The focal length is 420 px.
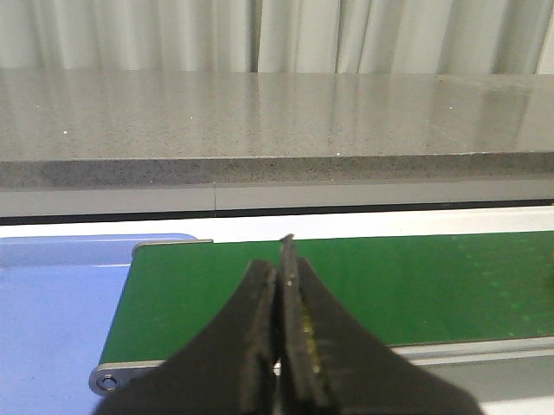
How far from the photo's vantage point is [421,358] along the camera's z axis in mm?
331

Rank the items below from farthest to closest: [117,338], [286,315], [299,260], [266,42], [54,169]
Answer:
[266,42] → [54,169] → [117,338] → [299,260] → [286,315]

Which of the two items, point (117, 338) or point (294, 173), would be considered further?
point (294, 173)

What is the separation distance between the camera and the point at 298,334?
0.258 ft

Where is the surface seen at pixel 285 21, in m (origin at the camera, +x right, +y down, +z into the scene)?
(0.019, -0.433, 1.103)

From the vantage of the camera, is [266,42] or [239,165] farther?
[266,42]

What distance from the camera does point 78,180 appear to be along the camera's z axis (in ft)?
1.868

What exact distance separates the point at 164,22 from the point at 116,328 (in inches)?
36.53

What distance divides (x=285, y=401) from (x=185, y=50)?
110.8 cm

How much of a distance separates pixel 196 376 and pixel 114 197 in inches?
22.48

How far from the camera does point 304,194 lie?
620 millimetres

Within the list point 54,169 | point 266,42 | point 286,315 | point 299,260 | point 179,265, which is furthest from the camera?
point 266,42

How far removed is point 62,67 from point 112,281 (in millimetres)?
824

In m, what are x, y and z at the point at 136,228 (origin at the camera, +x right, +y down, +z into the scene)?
(-0.193, 0.055, 0.580)

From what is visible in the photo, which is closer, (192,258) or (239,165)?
(192,258)

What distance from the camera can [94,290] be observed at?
461 millimetres

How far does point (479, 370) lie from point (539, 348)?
2.20 inches

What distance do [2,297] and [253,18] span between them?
877mm

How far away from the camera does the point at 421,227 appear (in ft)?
1.974

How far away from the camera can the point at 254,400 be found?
0.210 feet

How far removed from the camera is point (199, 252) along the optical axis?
16.56 inches

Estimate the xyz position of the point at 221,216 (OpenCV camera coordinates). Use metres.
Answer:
(-0.083, 0.042, 0.625)

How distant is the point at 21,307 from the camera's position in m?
0.436
